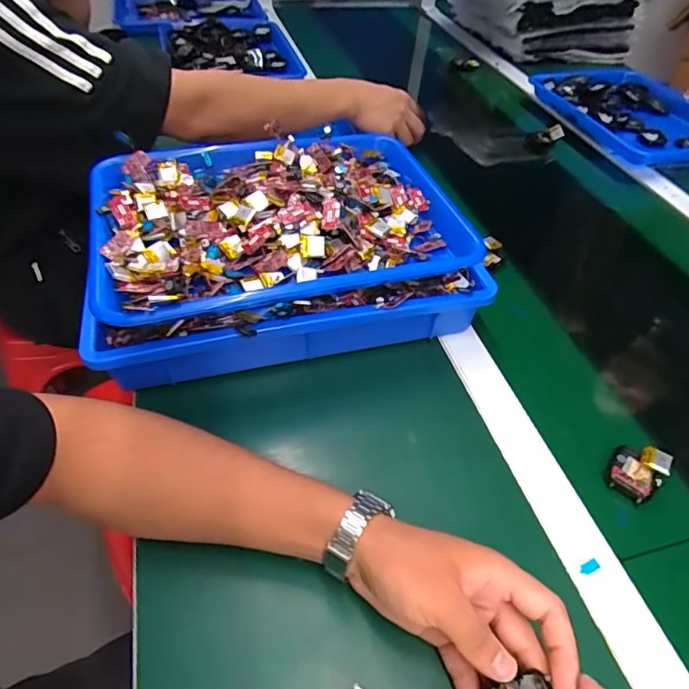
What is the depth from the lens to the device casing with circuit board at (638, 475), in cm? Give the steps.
Edges: (605, 475), (671, 475)
Real span parallel to the image plane ≈ 5.5 cm
Span in pixels = 671 - 605 = 66 px
Focal length ≈ 500 px
Distance = focal length × real span / span in pixels = 500 × 5.5 / 66 = 41.7 cm
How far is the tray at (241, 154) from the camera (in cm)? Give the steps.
Edges: (87, 300), (478, 234)
Real span parallel to the image plane ≈ 38.3 cm
Span in pixels = √((478 - 87)² + (300 - 234)²) = 397 px
Distance = focal length × real span / span in pixels = 500 × 38.3 / 397 = 48.2 cm
